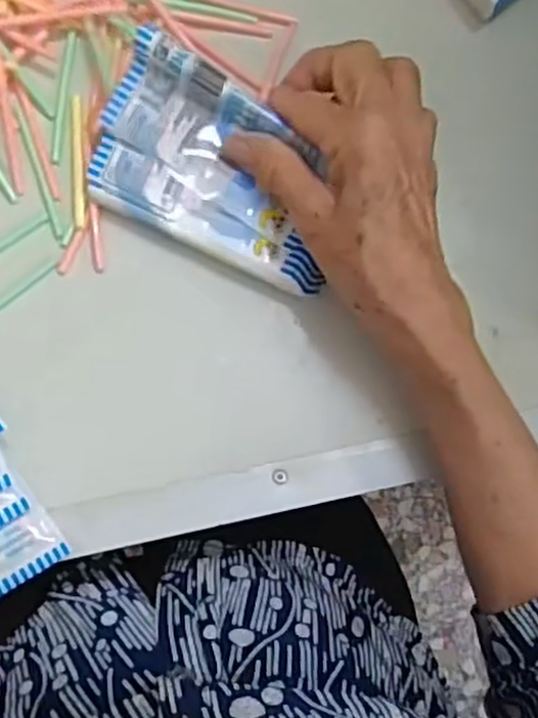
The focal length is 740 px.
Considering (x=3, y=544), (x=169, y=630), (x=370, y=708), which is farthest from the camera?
(x=169, y=630)

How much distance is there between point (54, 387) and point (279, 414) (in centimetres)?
11.1

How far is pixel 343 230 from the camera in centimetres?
32.4

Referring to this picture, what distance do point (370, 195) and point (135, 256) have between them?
122 mm

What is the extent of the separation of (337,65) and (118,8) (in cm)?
11.2

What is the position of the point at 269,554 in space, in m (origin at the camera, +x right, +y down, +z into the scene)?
(0.000, 0.128, 0.470)

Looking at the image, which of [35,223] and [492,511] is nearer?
[492,511]

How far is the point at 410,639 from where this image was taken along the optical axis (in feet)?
1.536

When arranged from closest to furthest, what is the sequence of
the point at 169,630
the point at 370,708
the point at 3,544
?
the point at 370,708, the point at 3,544, the point at 169,630

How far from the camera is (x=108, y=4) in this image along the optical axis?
390 mm

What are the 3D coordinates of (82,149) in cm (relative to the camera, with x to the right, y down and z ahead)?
(-8.6, -9.4, 38.0)

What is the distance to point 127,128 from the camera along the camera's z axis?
369mm

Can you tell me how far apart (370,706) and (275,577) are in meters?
0.151

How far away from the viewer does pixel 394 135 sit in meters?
0.326

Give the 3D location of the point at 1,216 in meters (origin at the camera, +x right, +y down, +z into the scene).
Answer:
(-0.124, -0.063, 0.378)

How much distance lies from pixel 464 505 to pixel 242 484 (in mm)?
110

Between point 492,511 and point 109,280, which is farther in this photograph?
point 109,280

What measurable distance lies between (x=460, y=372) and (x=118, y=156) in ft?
0.611

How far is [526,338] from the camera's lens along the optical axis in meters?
0.426

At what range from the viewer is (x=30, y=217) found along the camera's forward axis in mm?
379

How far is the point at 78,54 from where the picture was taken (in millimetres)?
393

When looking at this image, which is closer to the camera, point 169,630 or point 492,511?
point 492,511

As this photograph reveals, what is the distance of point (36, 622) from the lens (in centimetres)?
44.1
